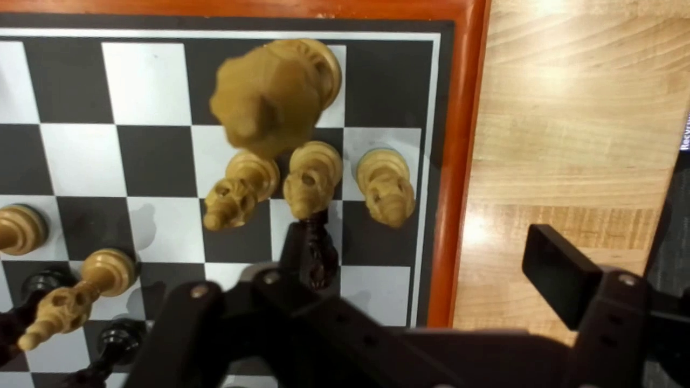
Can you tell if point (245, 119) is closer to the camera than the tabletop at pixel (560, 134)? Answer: yes
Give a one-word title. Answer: Chess
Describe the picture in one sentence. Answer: A black gripper is over a black and white chessboard with carved tan and dark pieces, beside a light wooden surface.
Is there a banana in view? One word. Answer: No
